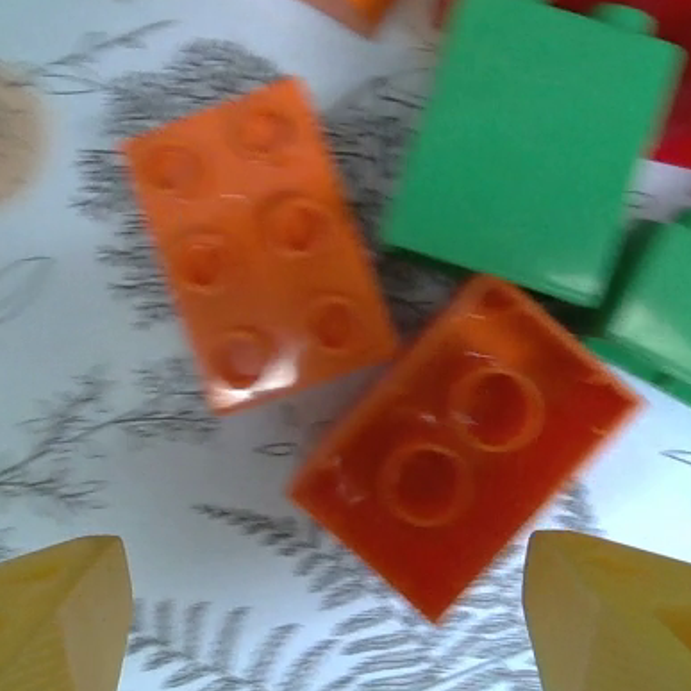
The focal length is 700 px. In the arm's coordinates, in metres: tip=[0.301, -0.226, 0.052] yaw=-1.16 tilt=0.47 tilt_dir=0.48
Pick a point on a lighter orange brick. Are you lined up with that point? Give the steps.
Lighter orange brick: at (256, 247)
Spot straight below the gripper: (329, 531)
Offset right in the image ≈ -0.011 m
Offset up in the image ≈ 0.045 m
Image right, in the arm's axes = (cos(yaw), sin(yaw)) = (cos(-1.16), sin(-1.16)) = (0.399, -0.917)
Image up, in the arm's axes = (-sin(yaw), cos(yaw)) = (0.917, 0.399)
Move = offset right × image right + offset up × image up = -0.011 × (0.399, -0.917) + 0.045 × (0.917, 0.399) = (0.037, 0.028) m
New position = tip + move = (0.301, -0.226) + (0.037, 0.028) = (0.338, -0.198) m
Length of the move = √(0.037² + 0.028²) = 0.046 m
Lined up (within 0.02 m)? 0.046 ≥ 0.02, so no
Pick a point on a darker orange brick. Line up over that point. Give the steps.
Darker orange brick: at (459, 443)
Spot straight below the gripper: (329, 531)
Offset right in the image ≈ 0.021 m
Offset up in the image ≈ 0.013 m
Image right, in the arm's axes = (cos(yaw), sin(yaw)) = (cos(-1.16), sin(-1.16)) = (0.399, -0.917)
Image up, in the arm's axes = (-sin(yaw), cos(yaw)) = (0.917, 0.399)
Move = offset right × image right + offset up × image up = 0.021 × (0.399, -0.917) + 0.013 × (0.917, 0.399) = (0.020, -0.014) m
New position = tip + move = (0.301, -0.226) + (0.020, -0.014) = (0.321, -0.240) m
Length of the move = √(0.020² + (-0.014)²) = 0.024 m
Already lined up (within 0.02 m)? 0.024 ≥ 0.02, so no
